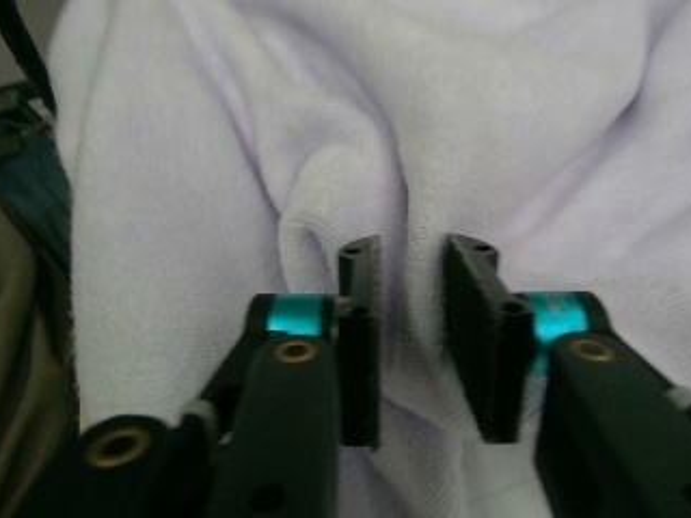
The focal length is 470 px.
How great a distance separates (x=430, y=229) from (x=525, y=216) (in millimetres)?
38

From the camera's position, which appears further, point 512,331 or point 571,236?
point 571,236

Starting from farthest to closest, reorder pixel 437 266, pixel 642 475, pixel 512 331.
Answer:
1. pixel 437 266
2. pixel 512 331
3. pixel 642 475

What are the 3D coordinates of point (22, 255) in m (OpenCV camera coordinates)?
(-0.186, -0.002, 0.275)

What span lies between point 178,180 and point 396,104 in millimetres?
78

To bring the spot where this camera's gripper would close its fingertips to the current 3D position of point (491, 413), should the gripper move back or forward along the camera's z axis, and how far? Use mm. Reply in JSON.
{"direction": "back", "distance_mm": 31}

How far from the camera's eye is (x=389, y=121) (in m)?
0.163

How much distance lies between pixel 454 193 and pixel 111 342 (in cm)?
10.3

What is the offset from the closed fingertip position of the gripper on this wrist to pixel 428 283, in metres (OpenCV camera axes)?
(0.010, -0.002, 0.016)

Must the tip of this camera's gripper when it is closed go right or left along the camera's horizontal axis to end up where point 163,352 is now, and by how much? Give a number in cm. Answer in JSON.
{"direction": "left", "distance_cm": 6.1}

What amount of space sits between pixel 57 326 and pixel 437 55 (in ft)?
0.807

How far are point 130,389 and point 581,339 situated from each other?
0.332 feet

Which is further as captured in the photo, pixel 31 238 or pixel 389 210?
pixel 31 238

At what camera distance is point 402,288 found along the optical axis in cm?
13.3

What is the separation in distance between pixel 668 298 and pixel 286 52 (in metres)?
0.155

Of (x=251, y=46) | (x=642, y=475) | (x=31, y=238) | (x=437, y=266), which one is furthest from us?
(x=31, y=238)

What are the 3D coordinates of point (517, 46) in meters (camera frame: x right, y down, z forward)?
(0.061, -0.076, 0.165)

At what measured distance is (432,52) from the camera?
162mm

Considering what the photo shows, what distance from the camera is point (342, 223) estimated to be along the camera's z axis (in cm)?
13.8

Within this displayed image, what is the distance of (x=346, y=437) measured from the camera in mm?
85

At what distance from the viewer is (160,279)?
13.7 centimetres

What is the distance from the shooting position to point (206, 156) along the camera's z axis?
16.6 cm

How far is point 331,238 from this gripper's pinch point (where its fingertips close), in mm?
29

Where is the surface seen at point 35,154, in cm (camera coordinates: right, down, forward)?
(-22.9, -7.8, 35.3)

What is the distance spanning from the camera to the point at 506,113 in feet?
0.485

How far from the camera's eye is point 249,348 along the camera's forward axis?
83 millimetres
